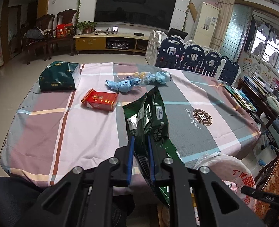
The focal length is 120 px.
the checked tablecloth at (x=58, y=129) depth value: 247 mm
the spot at pixel (x=92, y=78) depth value: 440 mm
the spot at pixel (x=129, y=65) depth value: 569 mm
